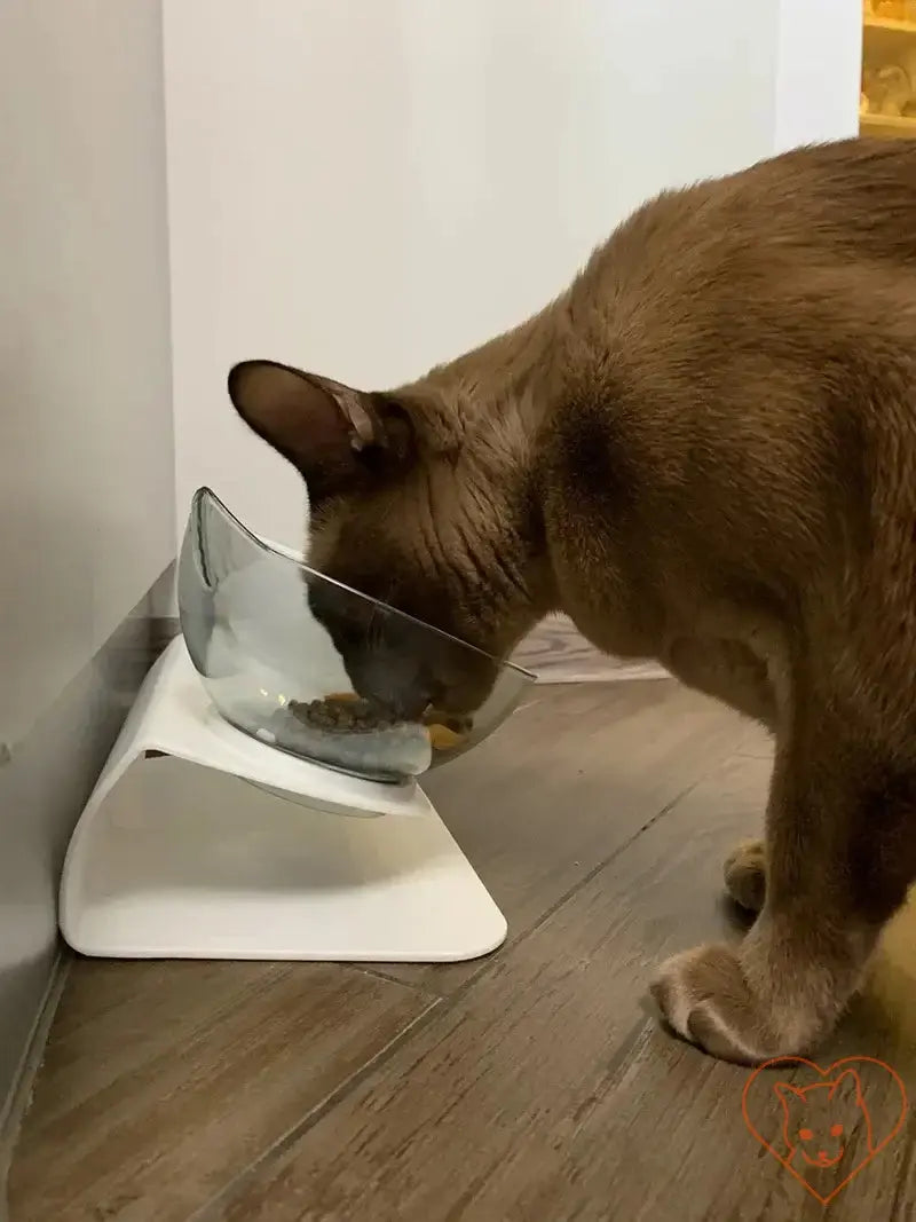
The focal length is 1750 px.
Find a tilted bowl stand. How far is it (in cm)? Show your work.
Position in the image: (258, 850)
Opposite edges: (86, 805), (504, 919)
Apparent span = √((504 − 86)² + (919 − 805)²) = 433 px
Physical span ≈ 13.1 cm
Distance from the camera = focal length × physical span / apparent span = 1750 × 13.1 / 433 = 52.9 cm
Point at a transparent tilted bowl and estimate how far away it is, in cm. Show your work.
Position in the image: (300, 654)
Opposite edges: (179, 566), (455, 757)
Apparent span = √((455 − 179)² + (757 − 566)²) = 336 px
Physical span ≈ 10.8 cm
Distance from the camera = focal length × physical span / apparent span = 1750 × 10.8 / 336 = 56.2 cm
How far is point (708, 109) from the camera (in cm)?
82.9
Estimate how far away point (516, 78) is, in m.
0.805
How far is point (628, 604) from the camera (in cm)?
50.4
